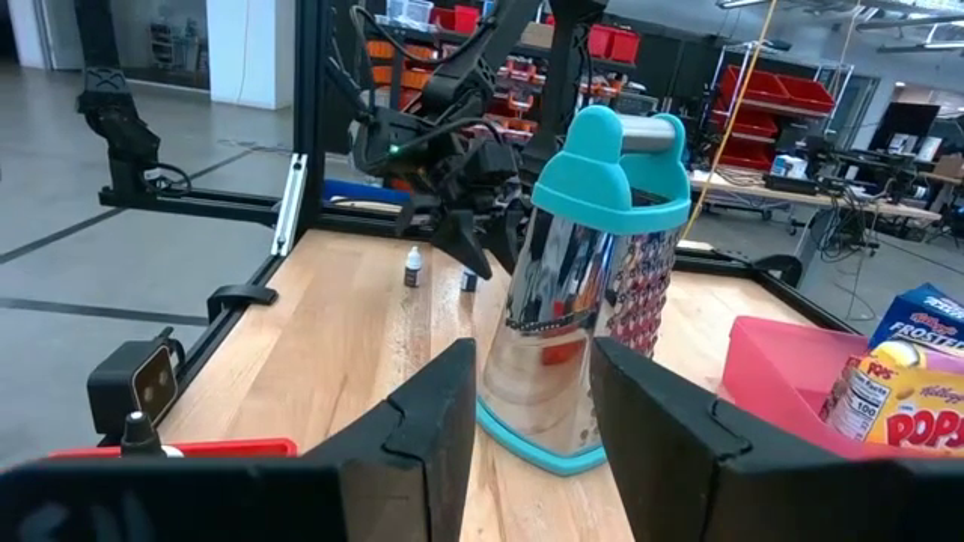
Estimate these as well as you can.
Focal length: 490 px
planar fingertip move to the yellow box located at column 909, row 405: 27 cm right; 14 cm down
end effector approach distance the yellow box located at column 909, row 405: 17 cm
